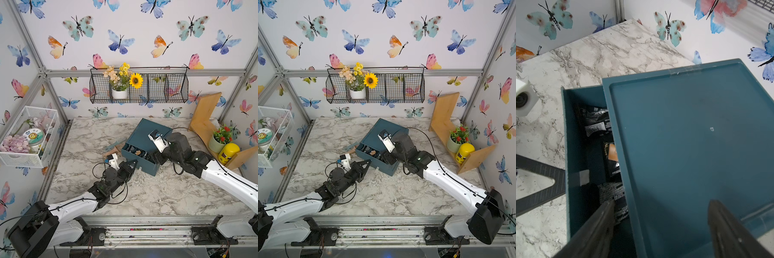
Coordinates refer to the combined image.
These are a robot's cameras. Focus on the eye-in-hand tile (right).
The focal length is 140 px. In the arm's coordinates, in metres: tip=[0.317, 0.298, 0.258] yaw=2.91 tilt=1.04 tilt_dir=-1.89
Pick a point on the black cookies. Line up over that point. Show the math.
Black cookies: pixel (595, 120)
Where the gripper would land: (654, 213)
Gap right in the picture ≈ -0.080 m
Gap up in the picture ≈ 0.107 m
Picture right, in the arm's axes = (cos(yaw), sin(yaw)) = (cos(2.91), sin(2.91)) = (-0.973, 0.230)
Picture up, in the arm's axes = (-sin(yaw), cos(yaw)) = (-0.230, -0.973)
Move = gap right · picture right + gap up · picture up = -0.080 · (-0.973, 0.230) + 0.107 · (-0.230, -0.973) = (0.053, -0.123) m
Goal = tip + move = (0.317, 0.298) + (0.053, -0.123) = (0.370, 0.175) m
Length of the move = √(0.053² + (-0.123)²) = 0.134 m
Already lined up (within 0.02 m)? 0.134 ≥ 0.02, so no
